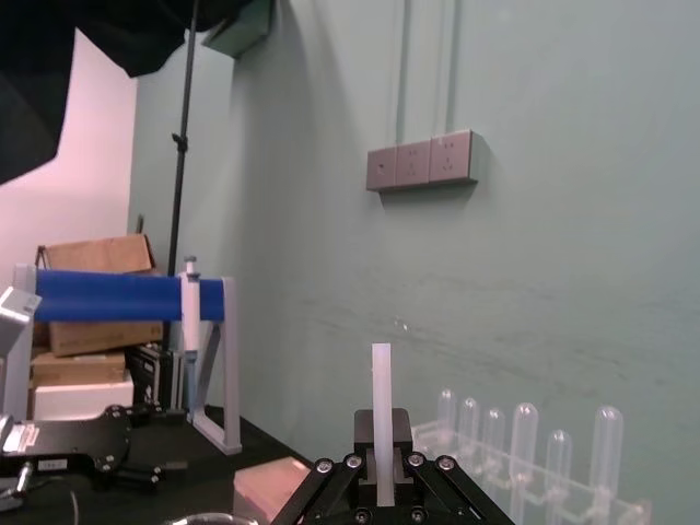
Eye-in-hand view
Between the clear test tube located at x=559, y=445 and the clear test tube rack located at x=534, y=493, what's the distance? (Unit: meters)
0.040
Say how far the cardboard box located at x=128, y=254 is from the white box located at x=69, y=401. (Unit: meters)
0.582
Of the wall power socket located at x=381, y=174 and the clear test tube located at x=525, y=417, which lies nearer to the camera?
clear test tube
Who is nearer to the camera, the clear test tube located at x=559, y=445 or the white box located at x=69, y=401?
clear test tube
